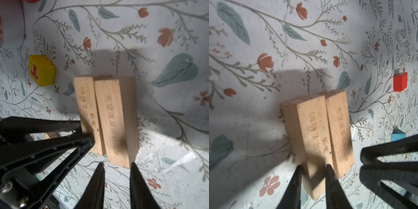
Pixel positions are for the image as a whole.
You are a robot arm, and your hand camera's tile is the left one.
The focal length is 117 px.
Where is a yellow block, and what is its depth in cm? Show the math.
Location: (42, 70)
Edge pixels: (42, 54), (42, 86)
Size in the image = 86 - 54 = 32 px
Actual size ~ 4.2 cm
Distance from the camera = focal length * actual size / size in the image = 117 * 4.2 / 32 = 15.4 cm
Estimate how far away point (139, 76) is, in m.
0.104
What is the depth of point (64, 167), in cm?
10.8
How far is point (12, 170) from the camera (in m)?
0.081
